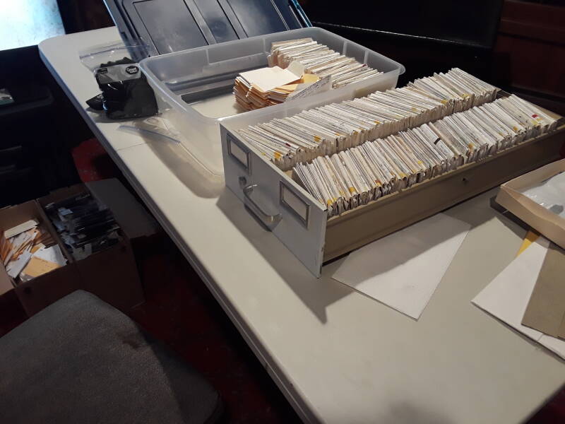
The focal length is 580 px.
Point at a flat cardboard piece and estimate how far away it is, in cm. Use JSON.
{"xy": [405, 263], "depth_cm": 103.5}
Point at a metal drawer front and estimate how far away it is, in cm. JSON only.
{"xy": [276, 201], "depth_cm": 102.1}
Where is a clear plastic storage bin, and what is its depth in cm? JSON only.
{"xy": [216, 73], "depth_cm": 149.8}
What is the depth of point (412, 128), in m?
1.109
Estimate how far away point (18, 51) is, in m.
1.896
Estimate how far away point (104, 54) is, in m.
1.657
